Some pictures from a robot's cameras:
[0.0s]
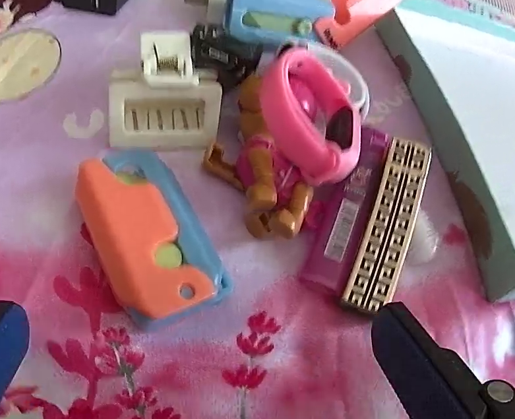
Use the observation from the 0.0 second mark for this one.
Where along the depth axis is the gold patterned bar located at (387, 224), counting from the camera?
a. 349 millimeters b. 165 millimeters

b

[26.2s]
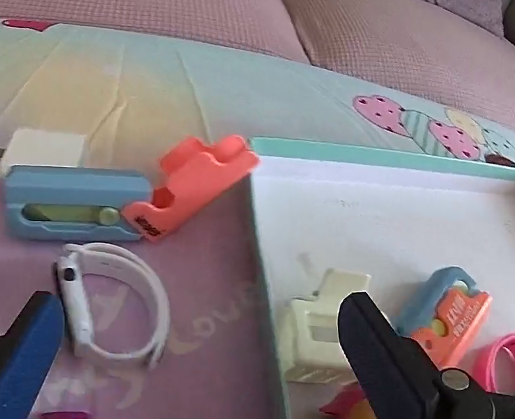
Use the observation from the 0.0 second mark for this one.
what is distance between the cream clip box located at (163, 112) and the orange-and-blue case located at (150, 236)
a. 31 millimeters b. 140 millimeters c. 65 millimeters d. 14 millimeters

c

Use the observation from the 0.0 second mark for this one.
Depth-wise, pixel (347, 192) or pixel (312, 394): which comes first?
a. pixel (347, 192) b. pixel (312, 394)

b

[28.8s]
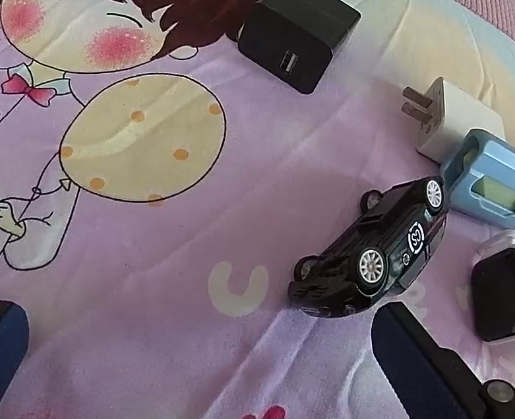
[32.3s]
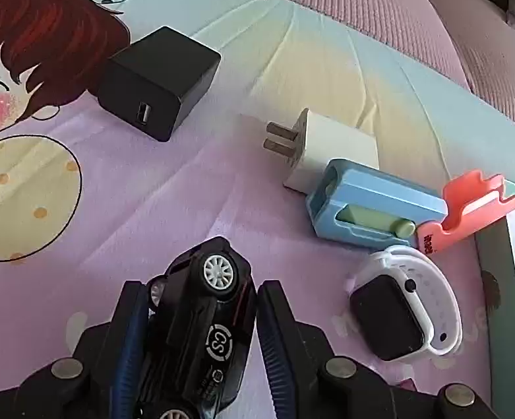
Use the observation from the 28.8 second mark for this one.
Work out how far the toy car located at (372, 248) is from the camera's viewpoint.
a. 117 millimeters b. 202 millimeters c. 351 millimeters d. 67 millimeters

a

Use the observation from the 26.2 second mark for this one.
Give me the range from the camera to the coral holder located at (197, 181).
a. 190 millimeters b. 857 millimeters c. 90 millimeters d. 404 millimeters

a

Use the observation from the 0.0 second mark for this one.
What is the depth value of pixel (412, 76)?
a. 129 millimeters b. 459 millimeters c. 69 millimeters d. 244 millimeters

d

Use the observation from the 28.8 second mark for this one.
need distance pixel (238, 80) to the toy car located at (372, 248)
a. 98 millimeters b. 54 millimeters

a

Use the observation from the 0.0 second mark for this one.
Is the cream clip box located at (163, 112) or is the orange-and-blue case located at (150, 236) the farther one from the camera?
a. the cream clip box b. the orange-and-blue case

a

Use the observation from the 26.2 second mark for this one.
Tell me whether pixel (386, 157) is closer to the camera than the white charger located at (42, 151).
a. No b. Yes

a

